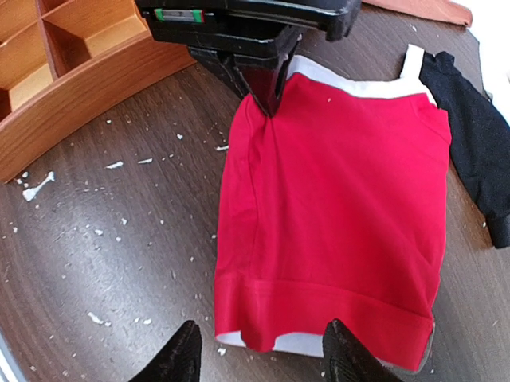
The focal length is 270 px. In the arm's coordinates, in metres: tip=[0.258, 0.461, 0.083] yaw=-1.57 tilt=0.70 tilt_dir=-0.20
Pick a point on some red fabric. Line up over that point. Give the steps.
Red fabric: at (331, 234)
Where the gripper would land: (245, 308)
Gap right in the image: about 0.056 m
Gap up in the image: about 0.045 m
Image right, in the arm's axes = (cos(yaw), sin(yaw)) = (cos(-1.57), sin(-1.57)) = (0.001, -1.000)
Image up, in the arm's axes = (-sin(yaw), cos(yaw)) = (1.000, 0.001)
Move = gap right * image right + gap up * image up = 0.056 * (0.001, -1.000) + 0.045 * (1.000, 0.001) = (0.045, -0.056) m
Goal = tip + move = (0.258, 0.461) + (0.045, -0.056) = (0.303, 0.405) m
Distance to move = sqrt(0.045^2 + (-0.056)^2) = 0.072 m
Lined up already (within 0.02 m)? 0.072 >= 0.02, so no
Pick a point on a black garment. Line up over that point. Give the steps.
Black garment: at (480, 130)
Where the gripper would land: (245, 308)
Gap right in the image: about 0.230 m
Gap up in the image: about 0.134 m
Image right, in the arm's axes = (cos(yaw), sin(yaw)) = (cos(-1.57), sin(-1.57)) = (0.001, -1.000)
Image up, in the arm's axes = (-sin(yaw), cos(yaw)) = (1.000, 0.001)
Move = gap right * image right + gap up * image up = 0.230 * (0.001, -1.000) + 0.134 * (1.000, 0.001) = (0.134, -0.230) m
Goal = tip + move = (0.258, 0.461) + (0.134, -0.230) = (0.392, 0.231) m
Distance to move = sqrt(0.134^2 + (-0.230)^2) = 0.266 m
Lined up already (within 0.02 m)? 0.266 >= 0.02, so no
